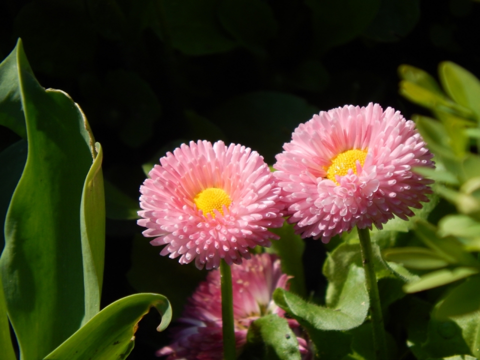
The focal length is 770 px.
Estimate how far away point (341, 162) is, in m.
0.19
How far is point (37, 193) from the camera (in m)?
0.20
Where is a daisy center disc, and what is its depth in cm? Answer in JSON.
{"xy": [345, 163], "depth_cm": 19.3}
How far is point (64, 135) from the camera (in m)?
0.21
